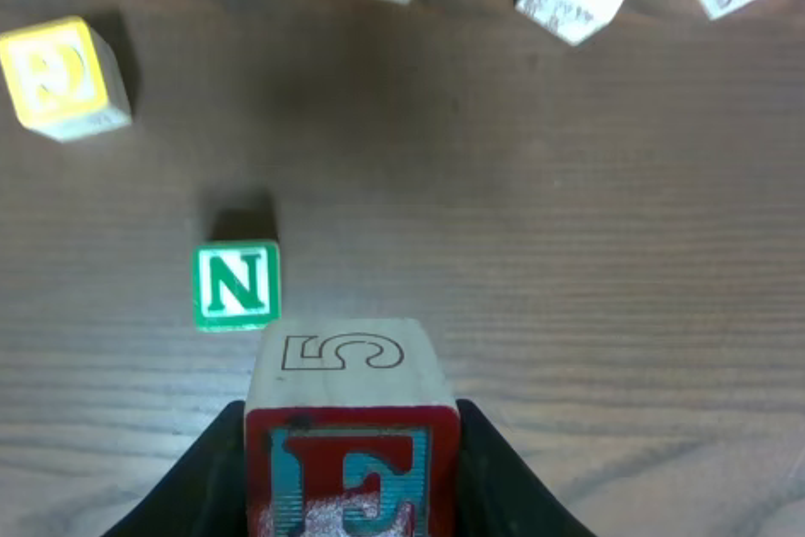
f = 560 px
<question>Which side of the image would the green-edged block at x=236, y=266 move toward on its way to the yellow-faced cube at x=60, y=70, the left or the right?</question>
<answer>left</answer>
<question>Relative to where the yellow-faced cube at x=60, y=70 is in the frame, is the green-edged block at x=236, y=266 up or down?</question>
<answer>down</answer>
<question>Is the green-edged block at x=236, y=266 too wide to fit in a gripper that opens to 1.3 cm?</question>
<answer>yes</answer>
